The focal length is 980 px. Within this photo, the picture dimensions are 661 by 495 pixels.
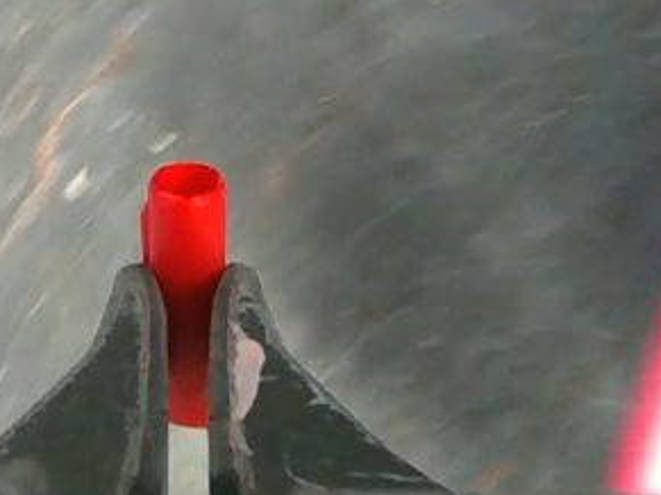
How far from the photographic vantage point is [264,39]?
47.6 cm

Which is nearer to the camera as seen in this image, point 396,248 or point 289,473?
point 289,473

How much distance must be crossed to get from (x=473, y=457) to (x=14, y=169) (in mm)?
258

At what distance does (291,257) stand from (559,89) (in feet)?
0.49

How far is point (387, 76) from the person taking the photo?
476mm

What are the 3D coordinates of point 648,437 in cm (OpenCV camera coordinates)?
(7.7, 4.6, 25.9)

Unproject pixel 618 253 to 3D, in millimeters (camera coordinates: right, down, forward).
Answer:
(130, 1, 473)

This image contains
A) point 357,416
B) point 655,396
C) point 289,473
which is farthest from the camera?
point 357,416

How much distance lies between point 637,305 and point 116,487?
42.7 cm

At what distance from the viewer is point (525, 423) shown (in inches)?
18.51

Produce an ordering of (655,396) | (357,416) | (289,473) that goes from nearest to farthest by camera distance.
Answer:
(289,473)
(655,396)
(357,416)

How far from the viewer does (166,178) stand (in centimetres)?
13.6

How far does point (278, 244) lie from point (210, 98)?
79mm

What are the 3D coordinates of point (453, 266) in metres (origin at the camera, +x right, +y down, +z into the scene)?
(0.055, 0.008, 0.472)

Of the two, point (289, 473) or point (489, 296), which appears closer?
point (289, 473)

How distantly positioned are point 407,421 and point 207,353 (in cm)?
37.2

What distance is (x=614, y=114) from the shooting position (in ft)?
1.56

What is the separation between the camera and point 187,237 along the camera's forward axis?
0.13 m

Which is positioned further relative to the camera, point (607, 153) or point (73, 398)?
point (607, 153)

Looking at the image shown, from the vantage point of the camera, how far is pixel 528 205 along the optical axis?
0.47 meters

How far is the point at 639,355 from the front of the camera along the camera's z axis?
47.1cm

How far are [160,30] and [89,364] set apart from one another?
1.303 ft

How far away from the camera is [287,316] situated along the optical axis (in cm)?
47.2
